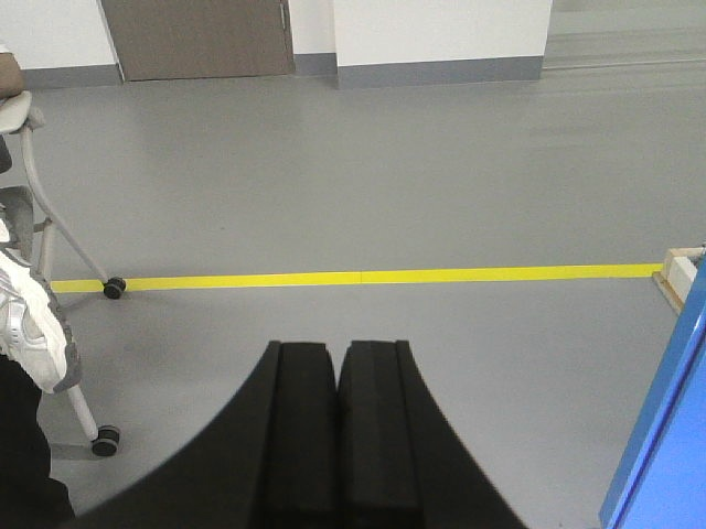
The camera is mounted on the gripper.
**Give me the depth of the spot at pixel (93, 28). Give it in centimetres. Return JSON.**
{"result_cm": 281}

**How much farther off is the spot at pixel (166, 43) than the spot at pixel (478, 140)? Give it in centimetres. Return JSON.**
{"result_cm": 69}

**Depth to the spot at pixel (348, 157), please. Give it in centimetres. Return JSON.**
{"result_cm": 213}

